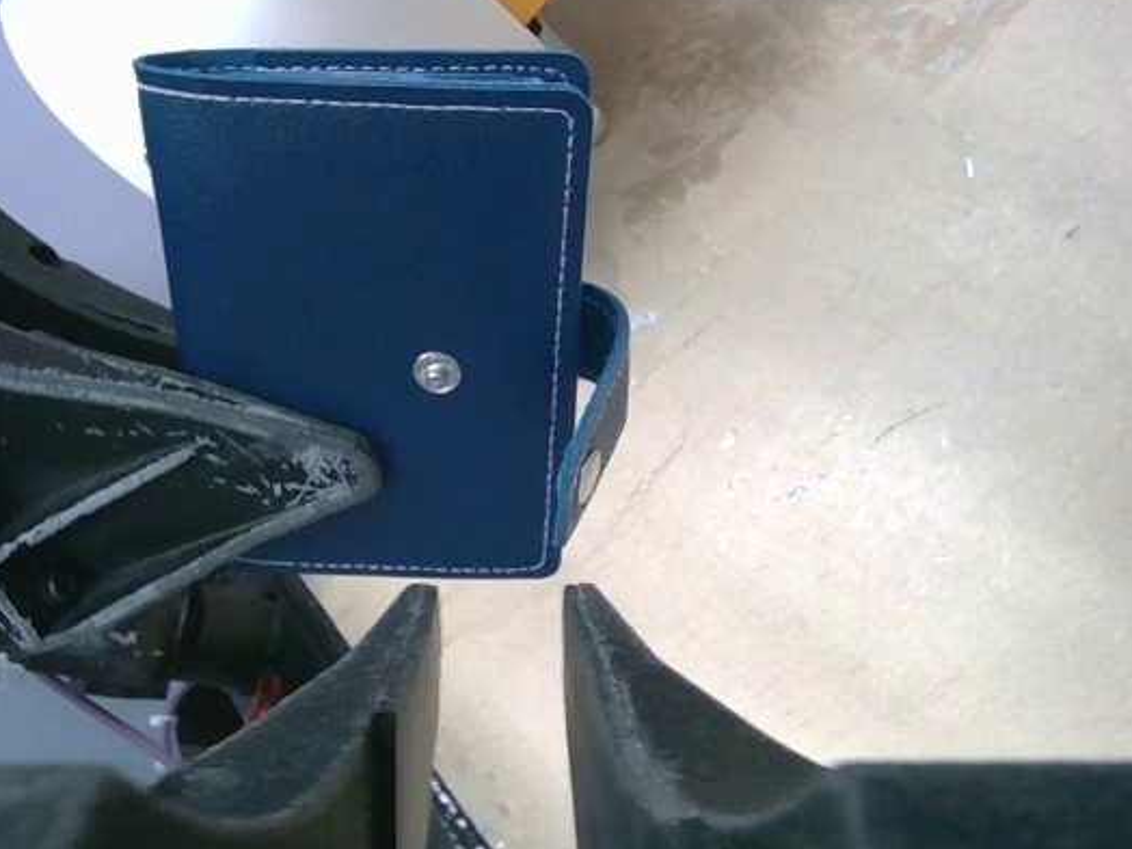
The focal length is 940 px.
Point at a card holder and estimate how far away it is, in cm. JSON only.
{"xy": [368, 173], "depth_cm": 15.4}
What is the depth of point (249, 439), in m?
0.179
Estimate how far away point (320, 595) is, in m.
0.585
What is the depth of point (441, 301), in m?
0.167
